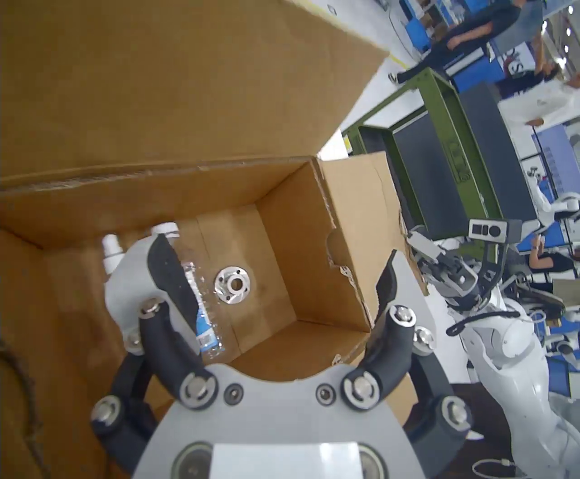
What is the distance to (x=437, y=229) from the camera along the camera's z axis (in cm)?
115.6

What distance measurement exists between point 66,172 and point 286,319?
0.339m

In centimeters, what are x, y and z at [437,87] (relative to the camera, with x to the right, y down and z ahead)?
(52.0, -52.3, 68.6)

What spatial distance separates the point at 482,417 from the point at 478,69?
17.199ft

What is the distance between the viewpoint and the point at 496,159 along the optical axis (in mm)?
958

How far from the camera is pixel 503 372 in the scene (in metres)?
0.333

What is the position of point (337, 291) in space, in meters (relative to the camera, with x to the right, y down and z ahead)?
(0.074, 0.065, 0.289)

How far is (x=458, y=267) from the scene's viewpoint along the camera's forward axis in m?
0.295

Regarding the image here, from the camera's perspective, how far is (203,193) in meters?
0.245

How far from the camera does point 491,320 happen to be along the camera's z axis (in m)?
0.315

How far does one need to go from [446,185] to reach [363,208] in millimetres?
1191

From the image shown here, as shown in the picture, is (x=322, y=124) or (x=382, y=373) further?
(x=322, y=124)

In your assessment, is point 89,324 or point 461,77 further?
point 461,77

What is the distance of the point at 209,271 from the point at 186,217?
0.086m

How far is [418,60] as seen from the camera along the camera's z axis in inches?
147.35

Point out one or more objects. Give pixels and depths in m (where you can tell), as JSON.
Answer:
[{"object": "metal flange", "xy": [231, 284], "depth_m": 0.328}, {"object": "clear bottle", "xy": [201, 317]}]

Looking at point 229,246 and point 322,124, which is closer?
point 322,124

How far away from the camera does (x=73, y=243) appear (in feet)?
0.766
